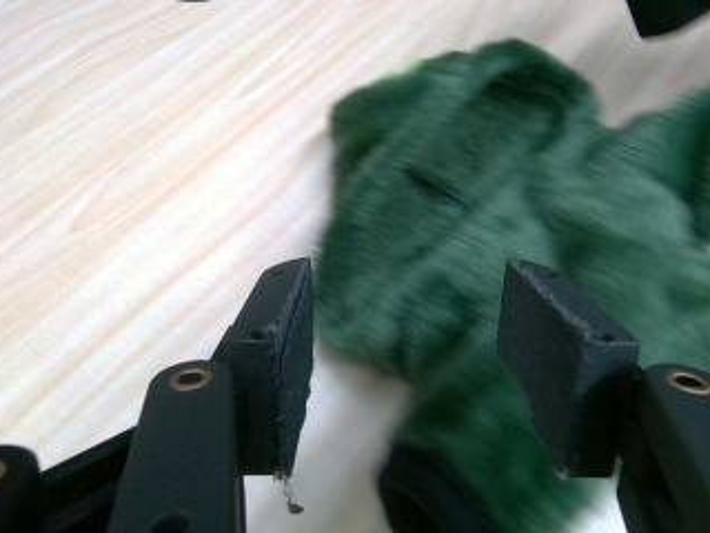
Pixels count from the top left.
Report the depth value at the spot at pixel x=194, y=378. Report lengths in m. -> 0.070 metres
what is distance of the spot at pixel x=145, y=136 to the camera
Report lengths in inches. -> 8.8 inches
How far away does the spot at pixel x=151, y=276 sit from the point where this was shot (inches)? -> 7.3 inches
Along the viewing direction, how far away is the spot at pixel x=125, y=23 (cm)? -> 27.0 centimetres
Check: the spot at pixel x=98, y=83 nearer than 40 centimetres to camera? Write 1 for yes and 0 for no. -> 1
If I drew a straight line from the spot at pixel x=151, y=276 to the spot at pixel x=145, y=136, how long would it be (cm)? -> 7.7 centimetres
